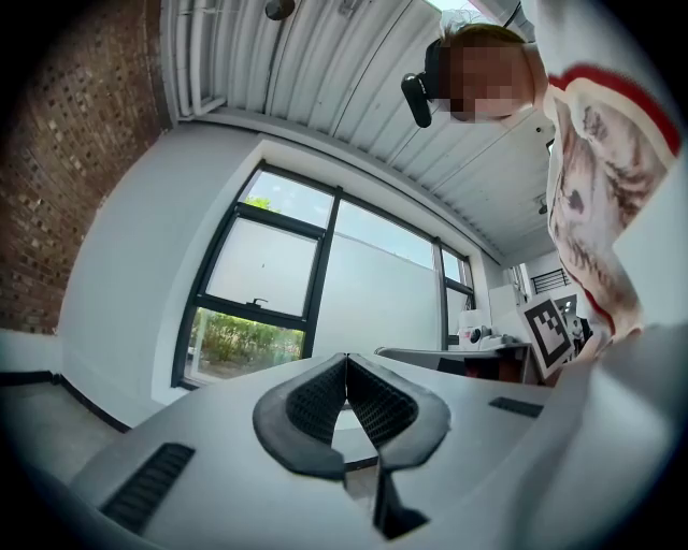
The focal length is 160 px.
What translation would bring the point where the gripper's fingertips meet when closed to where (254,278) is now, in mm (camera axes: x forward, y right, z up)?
(1094, -747, 14)

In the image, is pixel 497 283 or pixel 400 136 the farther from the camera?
pixel 497 283

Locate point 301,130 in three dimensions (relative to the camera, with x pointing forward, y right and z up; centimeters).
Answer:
(133.9, -46.7, 150.6)

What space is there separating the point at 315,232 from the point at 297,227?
0.179 metres

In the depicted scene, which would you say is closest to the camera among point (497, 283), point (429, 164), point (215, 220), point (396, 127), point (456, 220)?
point (215, 220)

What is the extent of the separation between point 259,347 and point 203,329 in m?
0.462

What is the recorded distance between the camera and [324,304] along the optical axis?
1.393 m

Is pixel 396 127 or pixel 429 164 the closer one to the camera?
pixel 396 127

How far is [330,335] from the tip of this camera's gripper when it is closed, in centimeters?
132.3

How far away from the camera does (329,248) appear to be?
1.517m

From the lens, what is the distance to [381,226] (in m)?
2.015

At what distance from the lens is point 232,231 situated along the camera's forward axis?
4.018 ft

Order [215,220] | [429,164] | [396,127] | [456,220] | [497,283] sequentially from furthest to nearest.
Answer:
[497,283], [456,220], [429,164], [396,127], [215,220]

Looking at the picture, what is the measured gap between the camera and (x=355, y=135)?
4.869ft

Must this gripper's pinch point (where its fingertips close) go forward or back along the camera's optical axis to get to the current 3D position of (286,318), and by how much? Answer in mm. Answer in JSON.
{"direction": "forward", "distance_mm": 1087}

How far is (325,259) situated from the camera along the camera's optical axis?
1.468 m

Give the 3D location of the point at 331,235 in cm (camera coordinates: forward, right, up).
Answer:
(156.6, -14.3, 37.6)

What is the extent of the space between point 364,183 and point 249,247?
1393mm

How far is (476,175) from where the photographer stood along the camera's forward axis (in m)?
1.585

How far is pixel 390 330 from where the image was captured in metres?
1.611

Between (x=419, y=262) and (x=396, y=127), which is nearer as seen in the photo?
(x=396, y=127)

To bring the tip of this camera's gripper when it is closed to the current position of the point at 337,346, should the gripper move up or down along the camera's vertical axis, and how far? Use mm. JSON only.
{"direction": "down", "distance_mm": 576}

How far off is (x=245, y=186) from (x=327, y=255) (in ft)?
3.490

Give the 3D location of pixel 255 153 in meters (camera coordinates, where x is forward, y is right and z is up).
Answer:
(1.255, -0.893, 1.192)

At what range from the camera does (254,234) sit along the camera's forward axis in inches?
51.20

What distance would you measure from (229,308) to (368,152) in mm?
2133

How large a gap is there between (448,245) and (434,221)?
71.3 cm
